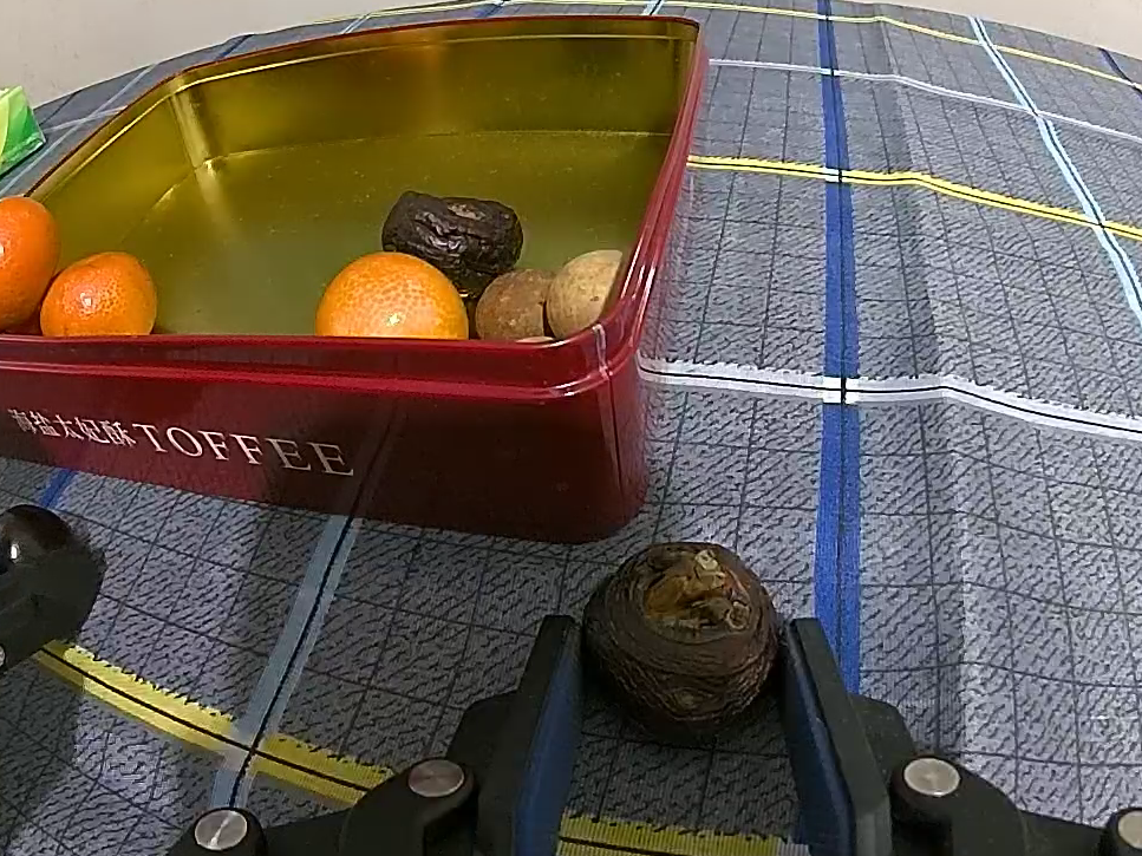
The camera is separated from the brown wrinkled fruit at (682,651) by 11 cm.
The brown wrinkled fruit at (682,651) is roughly 3 cm across.
